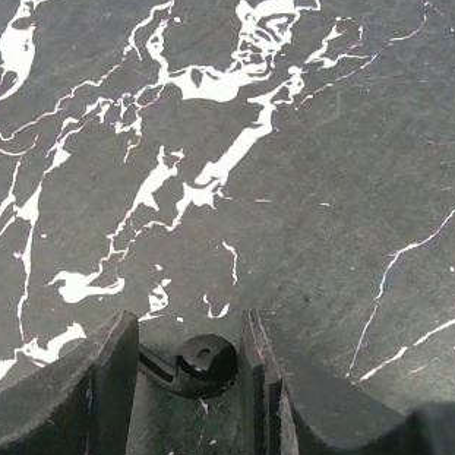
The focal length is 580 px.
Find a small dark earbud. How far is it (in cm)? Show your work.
Location: (205, 365)
Edges: (187, 340), (187, 398)
Size in the image = 398 - 340 = 58 px
True size ~ 1.5 cm
Depth = focal length * true size / size in the image = 580 * 1.5 / 58 = 15.0 cm
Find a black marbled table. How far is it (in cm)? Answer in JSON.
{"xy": [438, 119], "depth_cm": 16.6}
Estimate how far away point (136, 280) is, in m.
0.169
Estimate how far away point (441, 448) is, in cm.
3.4
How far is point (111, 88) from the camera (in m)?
0.198
